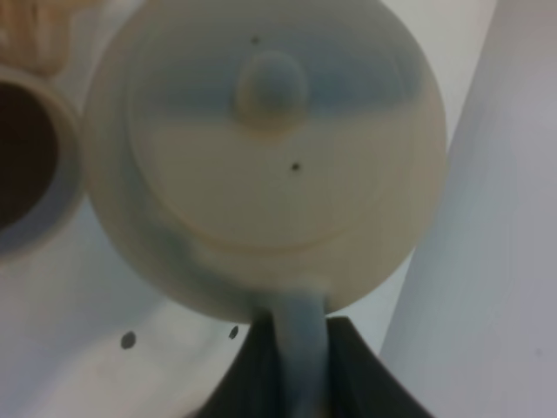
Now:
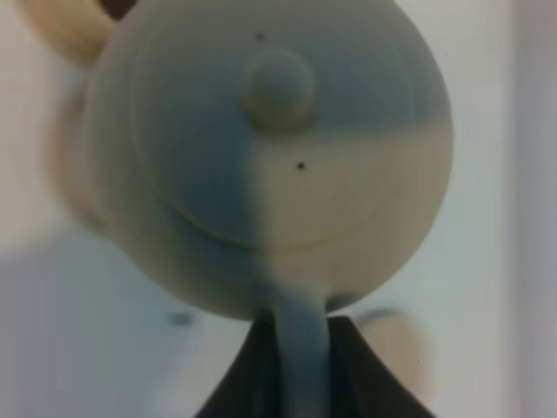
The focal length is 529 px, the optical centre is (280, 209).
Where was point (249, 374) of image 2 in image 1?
on the gripper
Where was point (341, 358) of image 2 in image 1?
on the gripper
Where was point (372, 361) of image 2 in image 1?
on the gripper
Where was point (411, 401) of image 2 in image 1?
on the gripper
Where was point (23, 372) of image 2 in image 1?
out of view
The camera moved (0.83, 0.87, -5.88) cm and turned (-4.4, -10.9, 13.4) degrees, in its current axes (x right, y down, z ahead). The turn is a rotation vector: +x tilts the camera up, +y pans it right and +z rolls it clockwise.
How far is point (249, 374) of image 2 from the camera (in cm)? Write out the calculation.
In image 1: it moves with the camera, so can't triangulate
Depth by eye ~ 9.2 cm
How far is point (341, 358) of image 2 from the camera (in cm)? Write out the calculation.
In image 1: it moves with the camera, so can't triangulate
Depth by eye ~ 9.7 cm
